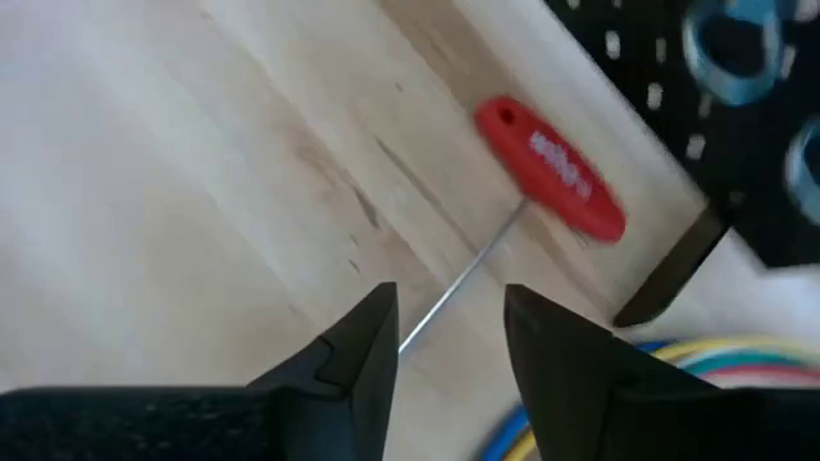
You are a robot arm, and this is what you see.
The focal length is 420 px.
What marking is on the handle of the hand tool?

It has pale, blurry lettering printed on it.

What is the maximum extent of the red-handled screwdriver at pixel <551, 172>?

Around 7.7 cm.

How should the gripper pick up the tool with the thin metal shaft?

Grip it firmly by its thick handle rather than by the thin shaft.

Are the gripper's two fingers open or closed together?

They are open, with a gap between them.

